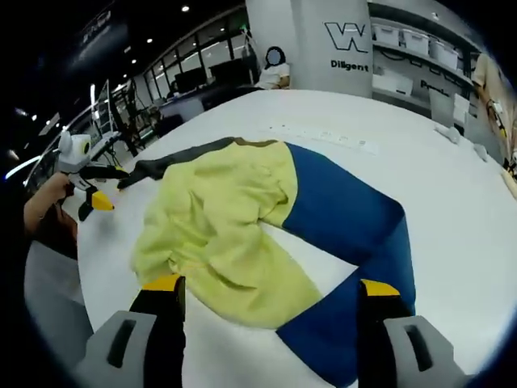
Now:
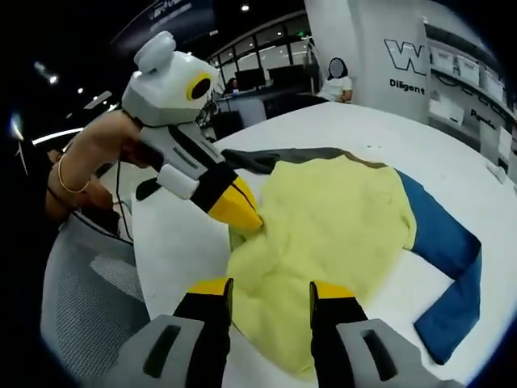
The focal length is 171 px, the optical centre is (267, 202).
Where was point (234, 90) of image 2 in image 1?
[175, 93]
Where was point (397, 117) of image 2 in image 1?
[326, 93]
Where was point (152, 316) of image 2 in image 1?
[88, 314]
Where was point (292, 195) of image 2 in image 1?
[172, 194]
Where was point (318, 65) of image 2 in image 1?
[256, 56]
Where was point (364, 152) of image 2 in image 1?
[263, 134]
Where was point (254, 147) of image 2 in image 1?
[164, 152]
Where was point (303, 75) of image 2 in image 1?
[241, 68]
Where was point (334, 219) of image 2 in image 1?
[199, 211]
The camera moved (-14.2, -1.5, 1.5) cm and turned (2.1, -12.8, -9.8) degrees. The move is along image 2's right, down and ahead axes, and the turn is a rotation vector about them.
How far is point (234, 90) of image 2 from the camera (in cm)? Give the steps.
Same point in image 1: (175, 93)
Lens distortion: too large to triangulate
Depth: about 229.0 cm
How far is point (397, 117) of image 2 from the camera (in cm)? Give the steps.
Same point in image 1: (326, 93)
Lens distortion: too large to triangulate
Depth: about 61.1 cm
